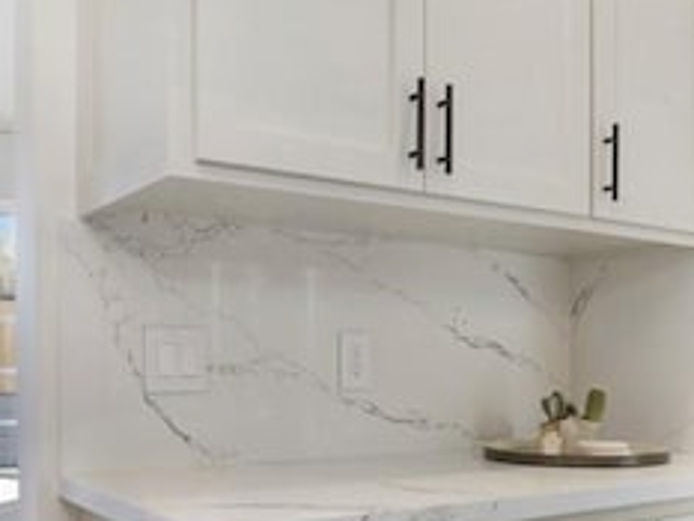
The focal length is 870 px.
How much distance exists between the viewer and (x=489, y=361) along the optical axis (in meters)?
2.15

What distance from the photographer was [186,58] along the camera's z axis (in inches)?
54.6

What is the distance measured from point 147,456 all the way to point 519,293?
1054mm

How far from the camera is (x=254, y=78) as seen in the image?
4.72 ft

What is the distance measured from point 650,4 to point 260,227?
3.22 feet

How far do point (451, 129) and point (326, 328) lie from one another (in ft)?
1.75

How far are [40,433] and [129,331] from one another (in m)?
0.25

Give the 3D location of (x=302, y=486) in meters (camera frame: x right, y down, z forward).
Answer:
(-0.08, 0.39, 1.45)

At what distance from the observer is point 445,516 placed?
4.08 ft

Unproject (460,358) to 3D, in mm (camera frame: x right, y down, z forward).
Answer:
(278, 247, 2093)

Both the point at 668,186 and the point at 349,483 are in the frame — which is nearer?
the point at 349,483

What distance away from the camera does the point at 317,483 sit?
1494 mm

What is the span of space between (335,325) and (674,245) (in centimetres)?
81

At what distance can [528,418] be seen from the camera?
2.20 metres

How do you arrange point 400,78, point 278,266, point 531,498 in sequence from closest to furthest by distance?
point 531,498
point 400,78
point 278,266

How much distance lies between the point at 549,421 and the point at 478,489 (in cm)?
54

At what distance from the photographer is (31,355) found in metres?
1.61

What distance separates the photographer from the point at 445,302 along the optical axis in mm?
2088

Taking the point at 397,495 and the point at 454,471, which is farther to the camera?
the point at 454,471

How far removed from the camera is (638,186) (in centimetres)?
189

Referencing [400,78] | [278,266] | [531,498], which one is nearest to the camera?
[531,498]

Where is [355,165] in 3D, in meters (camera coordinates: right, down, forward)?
(0.02, -0.15, 1.52)

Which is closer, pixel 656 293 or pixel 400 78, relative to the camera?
pixel 400 78
